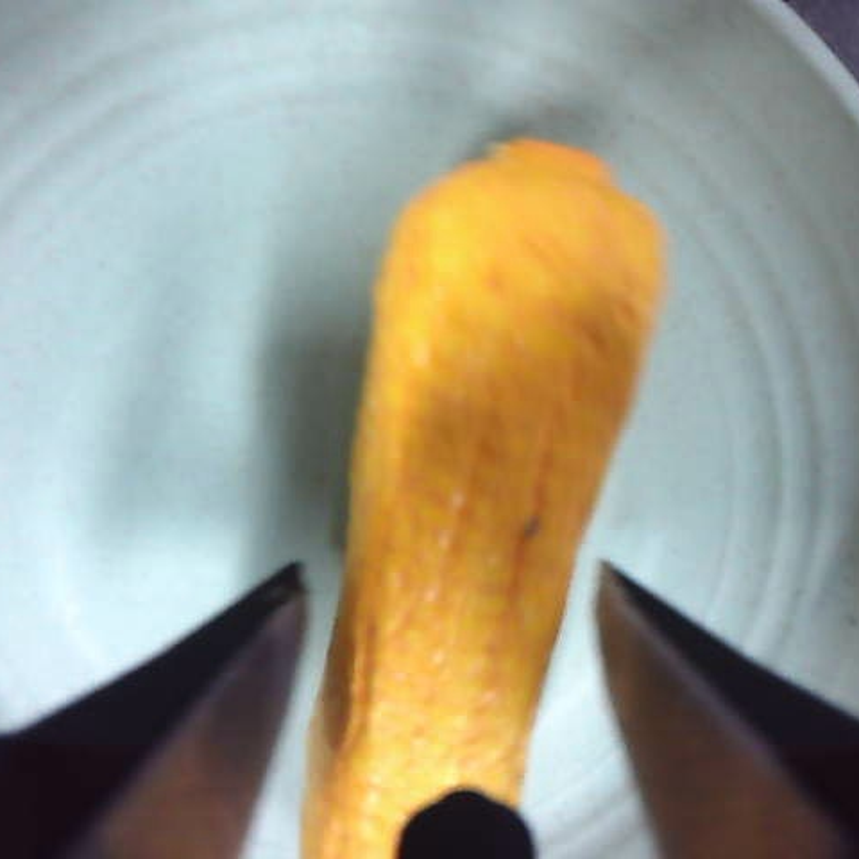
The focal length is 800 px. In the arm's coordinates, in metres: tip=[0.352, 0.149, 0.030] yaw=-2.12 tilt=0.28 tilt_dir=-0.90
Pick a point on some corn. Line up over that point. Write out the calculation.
Corn: pixel (493, 503)
Going straight down, the gripper lands at: (452, 582)
Offset right in the picture: about 0.003 m
Offset up in the picture: about 0.018 m
Picture right, in the arm's axes = (cos(yaw), sin(yaw)) = (cos(-2.12), sin(-2.12)) = (-0.522, -0.853)
Picture up, in the arm's axes = (-sin(yaw), cos(yaw)) = (0.853, -0.522)
Move = offset right * picture right + offset up * picture up = 0.003 * (-0.522, -0.853) + 0.018 * (0.853, -0.522) = (0.014, -0.012) m
Target = tip + move = (0.352, 0.149) + (0.014, -0.012) = (0.366, 0.137) m
Distance to move = sqrt(0.014^2 + (-0.012)^2) = 0.018 m
Lined up before moving (within 0.02 m)? 0.018 < 0.02, so yes
